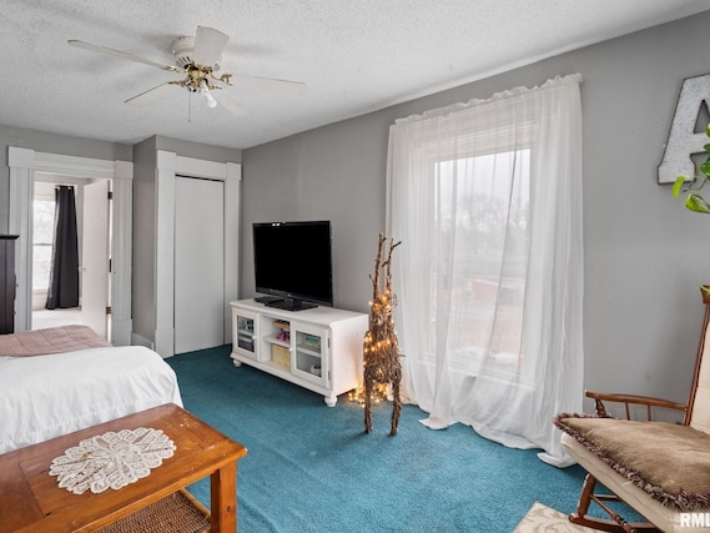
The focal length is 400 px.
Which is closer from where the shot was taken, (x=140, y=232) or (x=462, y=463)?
(x=462, y=463)

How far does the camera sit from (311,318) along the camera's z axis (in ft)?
10.7

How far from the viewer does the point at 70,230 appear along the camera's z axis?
678cm

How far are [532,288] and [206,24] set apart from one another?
2.35 meters

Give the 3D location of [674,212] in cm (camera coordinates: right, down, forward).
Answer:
(159, -27, 206)

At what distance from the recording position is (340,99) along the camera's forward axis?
3146mm

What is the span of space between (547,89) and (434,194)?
36.8 inches

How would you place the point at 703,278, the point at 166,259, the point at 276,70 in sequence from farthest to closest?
the point at 166,259 → the point at 276,70 → the point at 703,278

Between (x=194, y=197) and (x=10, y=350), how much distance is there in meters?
2.58

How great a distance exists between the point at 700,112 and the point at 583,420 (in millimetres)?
1563

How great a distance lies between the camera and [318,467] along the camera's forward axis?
7.48 ft

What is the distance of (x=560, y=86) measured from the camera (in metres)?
2.37

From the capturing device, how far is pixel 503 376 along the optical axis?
2.66 meters

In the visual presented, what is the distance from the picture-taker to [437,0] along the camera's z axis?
1.87 metres

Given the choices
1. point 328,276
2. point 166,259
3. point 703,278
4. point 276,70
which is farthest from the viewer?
point 166,259

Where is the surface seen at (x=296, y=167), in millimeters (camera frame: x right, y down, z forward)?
(-617, -1029, 4148)

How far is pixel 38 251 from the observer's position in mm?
6714

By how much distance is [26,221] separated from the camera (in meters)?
3.85

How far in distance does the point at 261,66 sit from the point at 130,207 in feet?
9.38

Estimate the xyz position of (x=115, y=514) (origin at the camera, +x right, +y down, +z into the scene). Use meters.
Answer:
(-0.73, 0.75, 1.19)

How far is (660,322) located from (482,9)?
5.92ft

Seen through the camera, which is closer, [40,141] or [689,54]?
[689,54]

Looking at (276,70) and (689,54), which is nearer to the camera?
(689,54)
